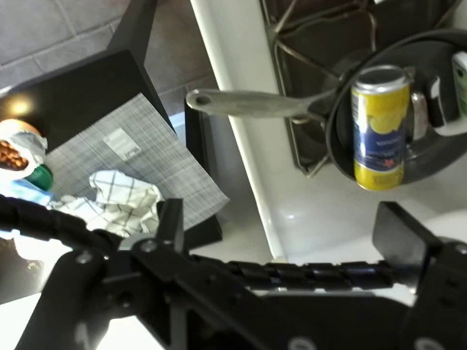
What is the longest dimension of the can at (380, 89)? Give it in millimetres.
146 mm
